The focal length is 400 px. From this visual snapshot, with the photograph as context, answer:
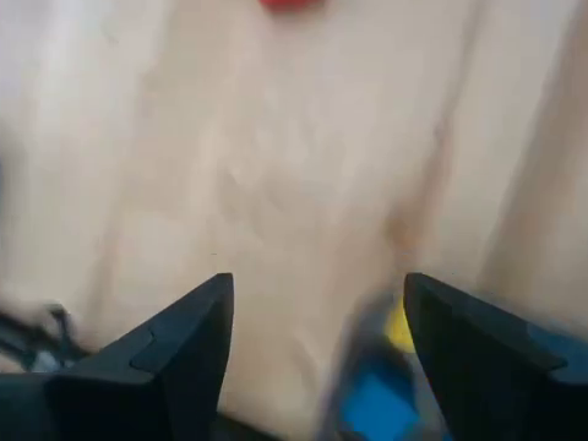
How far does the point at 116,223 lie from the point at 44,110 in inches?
4.07

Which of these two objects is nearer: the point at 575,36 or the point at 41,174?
the point at 575,36

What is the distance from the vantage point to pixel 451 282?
9.17 inches

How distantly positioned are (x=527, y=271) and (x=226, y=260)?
179 mm

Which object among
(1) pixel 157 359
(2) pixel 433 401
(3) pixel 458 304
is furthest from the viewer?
(2) pixel 433 401

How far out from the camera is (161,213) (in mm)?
273

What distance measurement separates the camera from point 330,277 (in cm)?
24.9

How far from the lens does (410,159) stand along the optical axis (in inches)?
9.20

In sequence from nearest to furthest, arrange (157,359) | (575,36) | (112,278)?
(157,359) < (575,36) < (112,278)

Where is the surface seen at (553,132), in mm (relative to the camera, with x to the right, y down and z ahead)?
(138, -47, 217)

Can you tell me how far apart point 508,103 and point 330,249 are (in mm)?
128

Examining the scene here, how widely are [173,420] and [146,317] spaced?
23.6 centimetres

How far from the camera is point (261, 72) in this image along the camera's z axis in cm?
25.0

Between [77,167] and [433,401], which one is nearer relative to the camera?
[433,401]

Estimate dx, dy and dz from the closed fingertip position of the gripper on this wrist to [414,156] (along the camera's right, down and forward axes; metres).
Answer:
(0.064, -0.057, 0.124)

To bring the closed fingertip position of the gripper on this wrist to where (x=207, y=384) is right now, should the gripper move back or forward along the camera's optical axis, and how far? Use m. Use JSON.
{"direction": "back", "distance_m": 0.025}

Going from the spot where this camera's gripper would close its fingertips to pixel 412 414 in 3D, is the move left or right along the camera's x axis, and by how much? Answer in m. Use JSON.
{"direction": "right", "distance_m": 0.055}

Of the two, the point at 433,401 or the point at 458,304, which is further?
the point at 433,401

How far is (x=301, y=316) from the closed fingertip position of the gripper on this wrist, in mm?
151

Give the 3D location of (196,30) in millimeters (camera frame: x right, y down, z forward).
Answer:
(-64, -125, 258)

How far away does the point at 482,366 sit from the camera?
7.2 centimetres

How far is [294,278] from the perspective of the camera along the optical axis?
0.834 feet

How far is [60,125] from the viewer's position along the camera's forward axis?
28.7 centimetres

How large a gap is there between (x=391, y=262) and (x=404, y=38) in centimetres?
13.0

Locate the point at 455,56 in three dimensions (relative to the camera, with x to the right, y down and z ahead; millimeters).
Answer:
(90, -91, 225)

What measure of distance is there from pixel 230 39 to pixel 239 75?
2.4cm

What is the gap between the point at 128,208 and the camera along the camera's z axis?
0.279m
